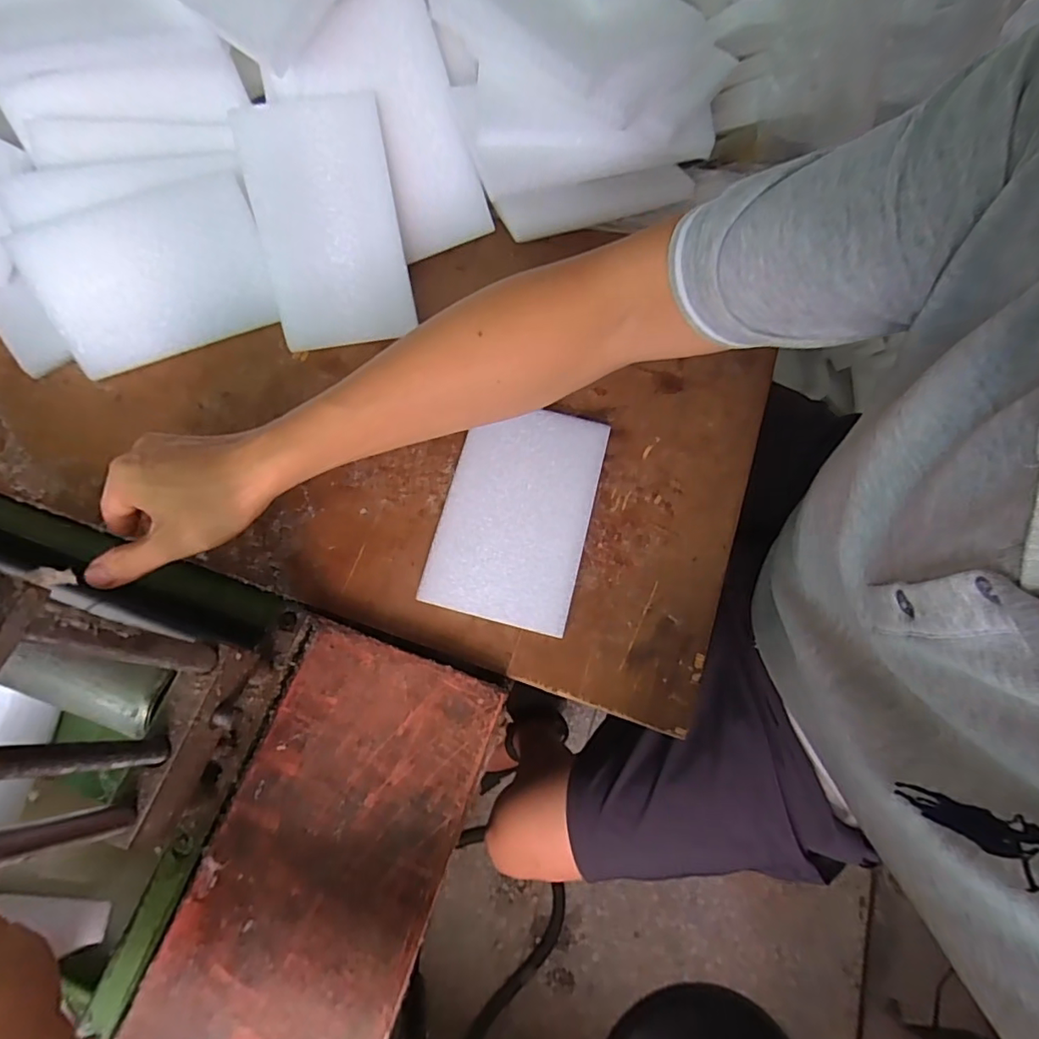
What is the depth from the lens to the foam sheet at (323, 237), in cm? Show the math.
Edge pixels: (300, 99), (349, 345)
True size parallel to the image plane ≈ 20.1 cm
Size in the image = √((349 − 300)² + (345 − 99)²) = 251 px
Focal length ≈ 550 px
Depth = focal length × true size ÷ size in the image = 550 × 20.1 ÷ 251 = 44.0 cm
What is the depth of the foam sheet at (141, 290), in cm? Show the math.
Edge pixels: (36, 298), (256, 229)
True size parallel to the image plane ≈ 18.2 cm
Size in the image = √((256 − 36)² + (298 − 229)²) = 231 px
Depth = focal length × true size ÷ size in the image = 550 × 18.2 ÷ 231 = 43.3 cm
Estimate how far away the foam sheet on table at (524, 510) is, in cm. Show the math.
Edge pixels: (545, 410), (492, 622)
True size parallel to the image plane ≈ 17.0 cm
Size in the image = √((545 − 492)² + (622 − 410)²) = 219 px
Depth = focal length × true size ÷ size in the image = 550 × 17.0 ÷ 219 = 42.7 cm
